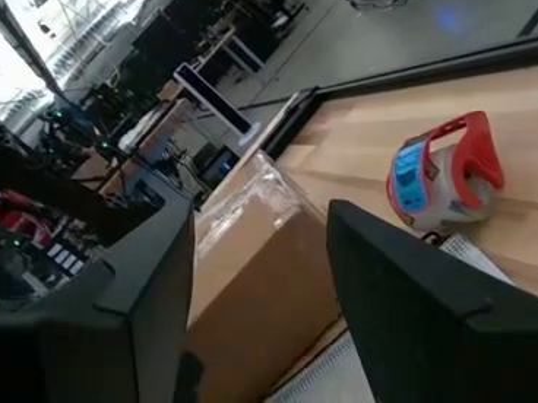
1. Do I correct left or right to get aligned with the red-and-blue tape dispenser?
right
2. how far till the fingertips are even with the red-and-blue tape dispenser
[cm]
roughly 21.3 cm
